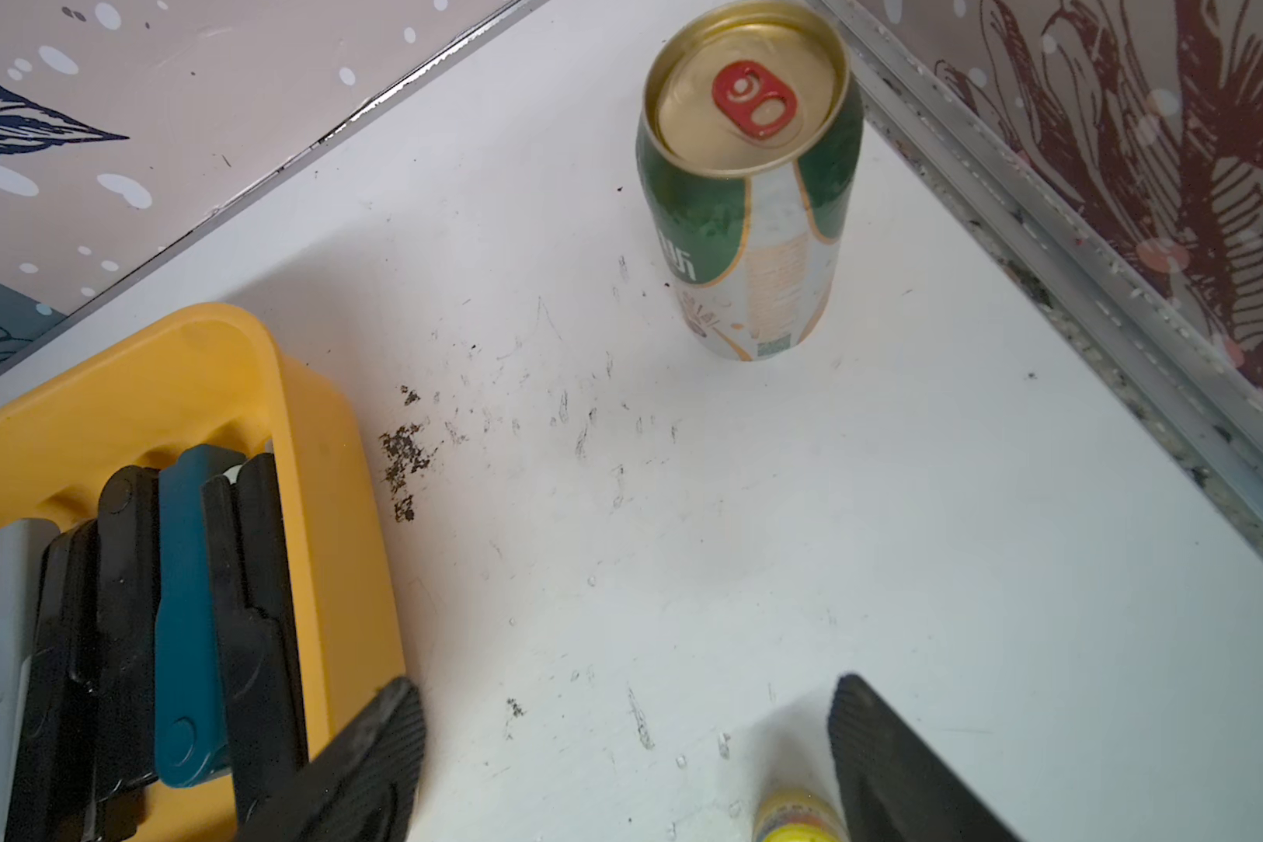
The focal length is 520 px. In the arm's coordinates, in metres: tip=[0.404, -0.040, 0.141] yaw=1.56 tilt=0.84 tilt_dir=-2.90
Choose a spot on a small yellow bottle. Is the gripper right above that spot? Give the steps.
Small yellow bottle: at (799, 836)
Going straight down, the gripper lands at: (713, 650)
Offset right in the picture ~ 0.027 m
Offset up in the picture ~ -0.046 m
Picture right, in the arm's axes = (cos(yaw), sin(yaw)) = (cos(1.56), sin(1.56)) = (0.011, 1.000)
Picture up, in the arm's axes = (-sin(yaw), cos(yaw)) = (-1.000, 0.011)
Move = offset right * picture right + offset up * picture up = 0.027 * (0.011, 1.000) + (-0.046) * (-1.000, 0.011) = (0.046, 0.026) m
New position = tip + move = (0.404, -0.040) + (0.046, 0.026) = (0.450, -0.014) m
Length of the move = sqrt(0.046**2 + 0.026**2) = 0.053 m
Lined up (within 0.02 m)? 0.053 >= 0.02, so no
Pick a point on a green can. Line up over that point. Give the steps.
Green can: at (751, 179)
Going straight down, the gripper lands at: (713, 650)
Offset right in the picture ~ 0.028 m
Offset up in the picture ~ 0.111 m
Picture right, in the arm's axes = (cos(yaw), sin(yaw)) = (cos(1.56), sin(1.56)) = (0.011, 1.000)
Picture up, in the arm's axes = (-sin(yaw), cos(yaw)) = (-1.000, 0.011)
Move = offset right * picture right + offset up * picture up = 0.028 * (0.011, 1.000) + 0.111 * (-1.000, 0.011) = (-0.111, 0.029) m
New position = tip + move = (0.404, -0.040) + (-0.111, 0.029) = (0.293, -0.011) m
Length of the move = sqrt((-0.111)**2 + 0.029**2) = 0.115 m
Lined up already (within 0.02 m)? 0.115 >= 0.02, so no
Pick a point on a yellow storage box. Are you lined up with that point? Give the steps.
Yellow storage box: at (335, 462)
Going straight down, the gripper lands at: (713, 650)
Offset right in the picture ~ -0.152 m
Offset up in the picture ~ 0.067 m
Picture right, in the arm's axes = (cos(yaw), sin(yaw)) = (cos(1.56), sin(1.56)) = (0.011, 1.000)
Picture up, in the arm's axes = (-sin(yaw), cos(yaw)) = (-1.000, 0.011)
Move = offset right * picture right + offset up * picture up = -0.152 * (0.011, 1.000) + 0.067 * (-1.000, 0.011) = (-0.069, -0.151) m
New position = tip + move = (0.404, -0.040) + (-0.069, -0.151) = (0.335, -0.191) m
Length of the move = sqrt((-0.069)**2 + (-0.151)**2) = 0.166 m
Lined up (within 0.02 m)? 0.166 >= 0.02, so no
